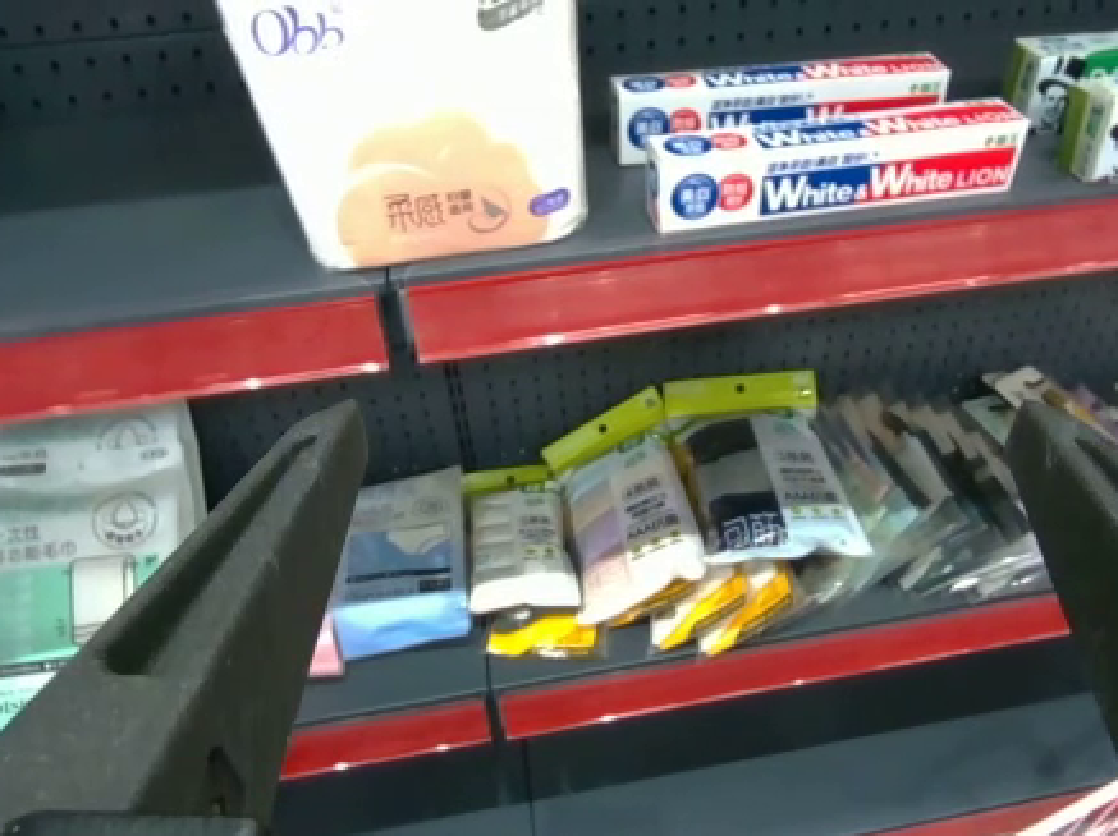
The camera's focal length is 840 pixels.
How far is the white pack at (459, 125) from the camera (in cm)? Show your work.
Real size ≈ 15.4 cm
Edge pixels: (266, 135), (580, 119)
Size in the image = √((580 - 266)² + (135 - 119)²) = 314 px
Distance = focal length × real size / size in the image = 840 × 15.4 / 314 = 41.2 cm
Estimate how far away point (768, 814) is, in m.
1.033
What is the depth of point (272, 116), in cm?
39.9
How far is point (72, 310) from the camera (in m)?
0.434
